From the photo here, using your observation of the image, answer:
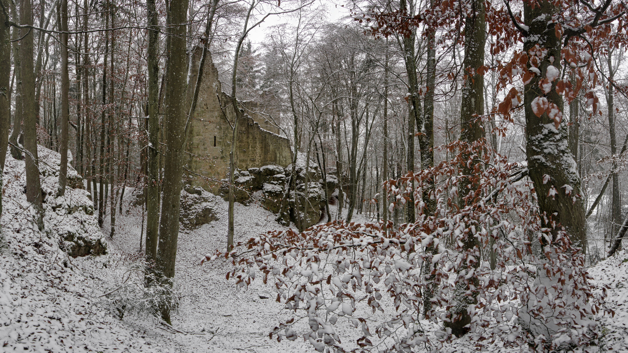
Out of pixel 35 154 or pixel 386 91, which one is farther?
pixel 386 91

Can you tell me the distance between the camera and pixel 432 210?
6.65 m

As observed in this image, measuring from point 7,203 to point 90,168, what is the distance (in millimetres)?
4968

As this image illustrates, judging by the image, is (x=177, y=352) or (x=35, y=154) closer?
(x=177, y=352)

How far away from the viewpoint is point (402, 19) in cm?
541

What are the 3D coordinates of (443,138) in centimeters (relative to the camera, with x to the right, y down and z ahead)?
(801, -237, 2008)

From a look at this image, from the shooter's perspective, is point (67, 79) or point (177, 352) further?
point (67, 79)

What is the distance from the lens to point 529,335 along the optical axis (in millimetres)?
2795

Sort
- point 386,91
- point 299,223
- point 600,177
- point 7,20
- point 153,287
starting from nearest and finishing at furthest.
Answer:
1. point 7,20
2. point 153,287
3. point 600,177
4. point 386,91
5. point 299,223

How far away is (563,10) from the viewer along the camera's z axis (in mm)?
3096

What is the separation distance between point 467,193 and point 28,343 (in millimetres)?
6374

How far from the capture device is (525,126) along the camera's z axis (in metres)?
3.62

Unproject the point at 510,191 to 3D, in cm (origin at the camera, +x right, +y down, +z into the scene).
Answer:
(190, 14, 313)

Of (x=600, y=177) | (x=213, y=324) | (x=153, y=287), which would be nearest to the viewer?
(x=153, y=287)

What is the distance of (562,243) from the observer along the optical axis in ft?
9.14

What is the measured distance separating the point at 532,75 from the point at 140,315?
21.6ft

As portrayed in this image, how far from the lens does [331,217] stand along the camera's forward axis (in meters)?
19.0

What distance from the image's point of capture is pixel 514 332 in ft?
8.96

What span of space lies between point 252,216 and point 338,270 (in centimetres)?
1354

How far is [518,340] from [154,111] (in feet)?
26.6

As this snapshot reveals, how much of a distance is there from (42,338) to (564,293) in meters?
5.85

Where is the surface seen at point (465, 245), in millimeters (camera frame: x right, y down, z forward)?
(2518, 1154, 5371)

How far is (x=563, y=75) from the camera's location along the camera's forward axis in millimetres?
2139
